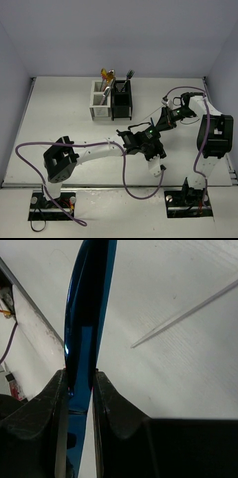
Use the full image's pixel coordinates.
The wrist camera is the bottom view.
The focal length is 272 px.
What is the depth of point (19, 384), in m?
0.992
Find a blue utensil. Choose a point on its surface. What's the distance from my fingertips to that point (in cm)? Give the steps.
Where the fingertips would meet: pixel (80, 376), depth ~ 14.9 cm
Blue utensil: pixel (86, 312), depth ~ 11.5 cm
Ahead = object depth - fingertip depth = 11.5 - 14.9 = -3.4 cm
Right of the fingertips ~ 0.3 cm
Down from the fingertips ~ -3.2 cm
Total distance = sqrt(ahead**2 + right**2 + down**2) = sqrt((-3.4)**2 + 0.3**2 + (-3.2)**2) = 4.7 cm
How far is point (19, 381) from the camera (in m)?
0.967
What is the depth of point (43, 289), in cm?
44.5
